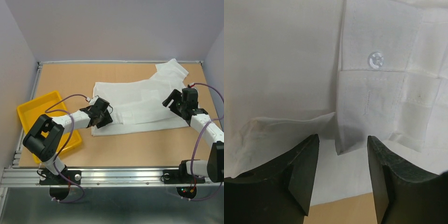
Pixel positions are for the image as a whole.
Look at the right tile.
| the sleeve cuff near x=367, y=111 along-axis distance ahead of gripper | 1.7 cm |
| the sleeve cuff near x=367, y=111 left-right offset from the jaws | Right by 2.0 cm |
